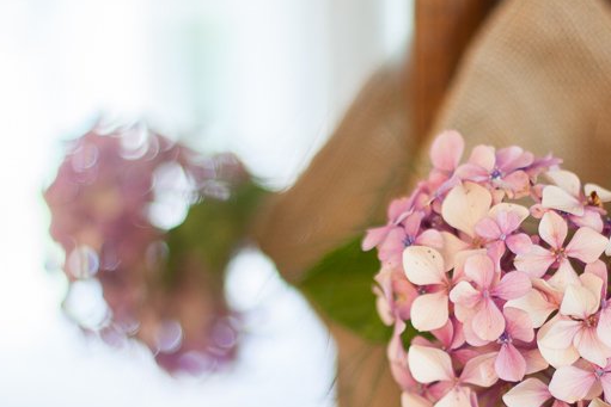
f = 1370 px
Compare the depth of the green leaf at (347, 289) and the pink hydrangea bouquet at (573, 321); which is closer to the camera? The pink hydrangea bouquet.
